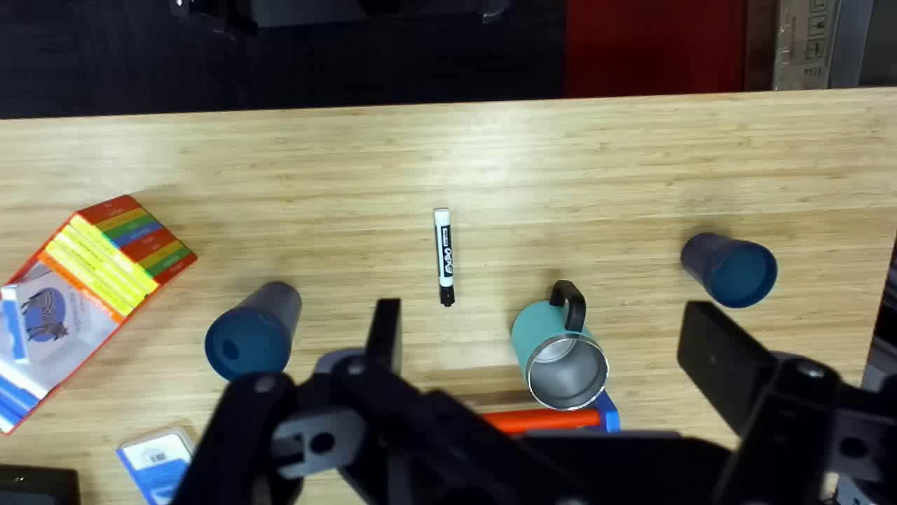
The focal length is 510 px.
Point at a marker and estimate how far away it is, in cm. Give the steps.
Pixel: (445, 258)
Edges: (441, 208), (448, 306)
Span in pixels = sqrt((448 - 441)^2 + (306 - 208)^2) = 98 px
Real span ≈ 12.6 cm
Depth = focal length * real span / span in pixels = 510 * 12.6 / 98 = 65.6 cm
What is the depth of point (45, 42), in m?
1.310
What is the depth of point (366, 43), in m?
1.342
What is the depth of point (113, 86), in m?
1.352
